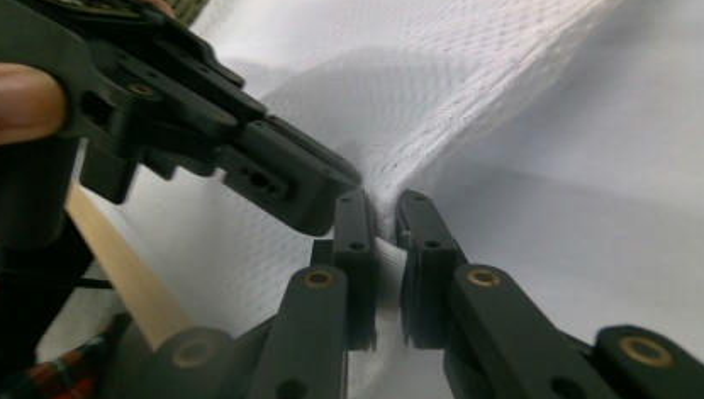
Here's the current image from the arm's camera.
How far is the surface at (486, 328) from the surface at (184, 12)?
approximately 434 millimetres
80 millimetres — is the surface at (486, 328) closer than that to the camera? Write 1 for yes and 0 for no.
1
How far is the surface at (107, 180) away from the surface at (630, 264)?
approximately 172 millimetres
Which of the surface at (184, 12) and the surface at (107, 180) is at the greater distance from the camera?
the surface at (184, 12)
